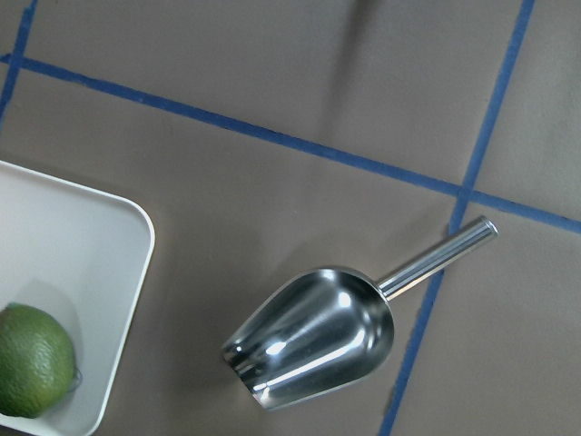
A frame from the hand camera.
**What's the depth of the spot at (x=26, y=258) in this frame? In cm, please.**
36.1cm

**Estimate the true distance between the spot at (x=198, y=341) and the spot at (x=26, y=258). In cm, please.**
16.4cm

**From where this photo was taken, how far away is the spot at (x=107, y=119)? In cm, please.**
35.6cm

